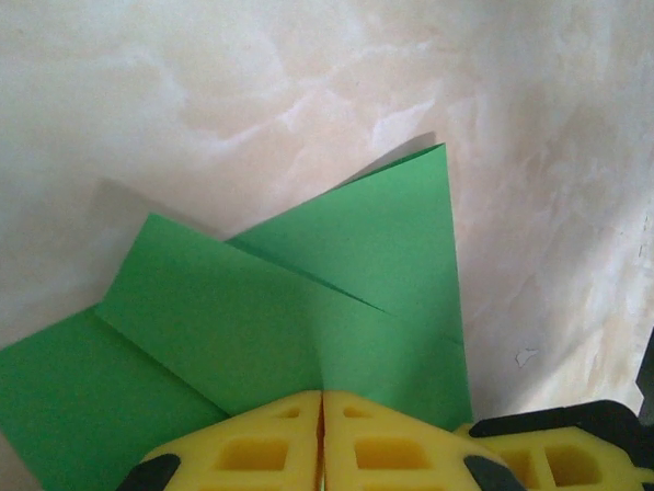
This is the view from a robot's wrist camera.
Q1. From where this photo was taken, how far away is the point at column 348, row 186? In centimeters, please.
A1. The camera is 8.8 centimeters from the point at column 348, row 186.

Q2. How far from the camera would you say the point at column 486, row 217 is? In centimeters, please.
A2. Somewhere near 12.4 centimeters.

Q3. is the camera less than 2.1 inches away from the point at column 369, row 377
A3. Nope.

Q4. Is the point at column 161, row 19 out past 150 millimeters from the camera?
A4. Nope.

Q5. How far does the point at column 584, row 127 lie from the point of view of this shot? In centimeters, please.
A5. Depth: 15.5 centimeters.

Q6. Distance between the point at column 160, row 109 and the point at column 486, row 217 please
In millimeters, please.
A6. approx 93 millimeters

